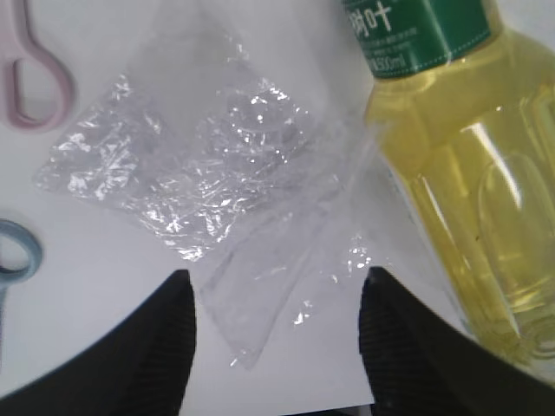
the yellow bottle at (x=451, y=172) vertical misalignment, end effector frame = 2.4 centimetres up
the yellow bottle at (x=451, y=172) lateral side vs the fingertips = right
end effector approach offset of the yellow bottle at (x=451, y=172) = 2.1 centimetres
